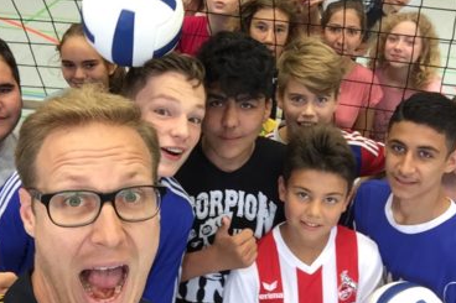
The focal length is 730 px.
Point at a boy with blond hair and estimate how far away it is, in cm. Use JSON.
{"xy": [317, 99], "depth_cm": 177.9}
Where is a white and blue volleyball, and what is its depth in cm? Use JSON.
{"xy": [131, 12], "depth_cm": 151.2}
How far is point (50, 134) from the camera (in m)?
1.127
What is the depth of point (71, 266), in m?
1.099
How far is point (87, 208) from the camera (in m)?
1.098
